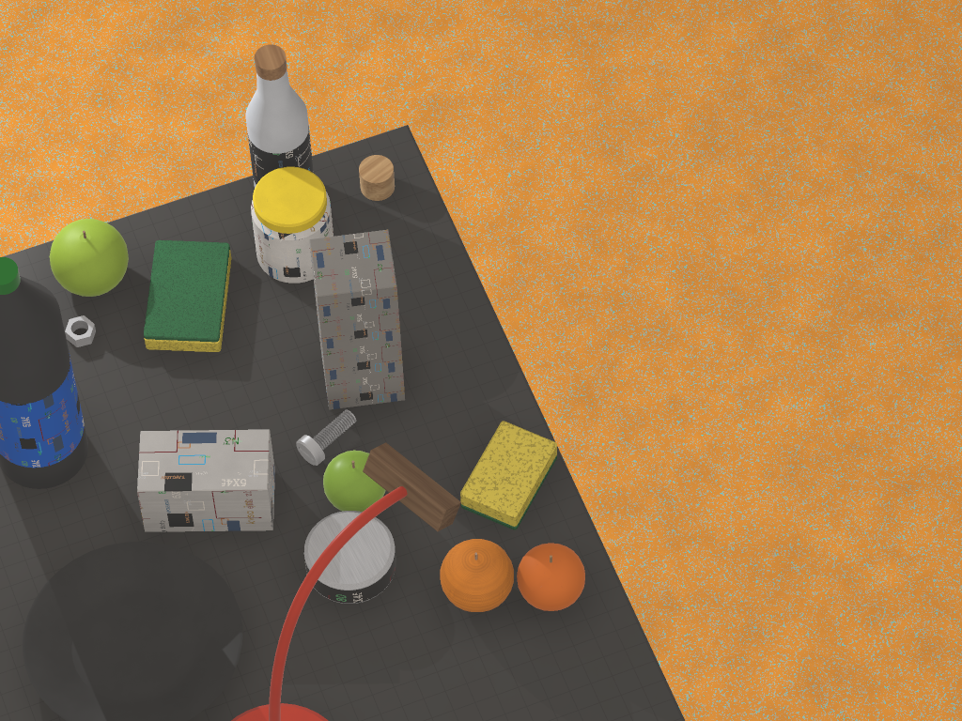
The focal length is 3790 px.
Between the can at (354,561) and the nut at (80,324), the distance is 1.3 ft.
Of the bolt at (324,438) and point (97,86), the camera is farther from point (97,86).
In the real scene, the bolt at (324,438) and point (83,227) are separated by 1.1 ft, point to point.
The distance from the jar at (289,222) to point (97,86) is 3.7 ft.
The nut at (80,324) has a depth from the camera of 12.2 ft.
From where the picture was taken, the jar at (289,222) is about 12.0 ft away.
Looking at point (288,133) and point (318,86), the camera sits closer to point (288,133).
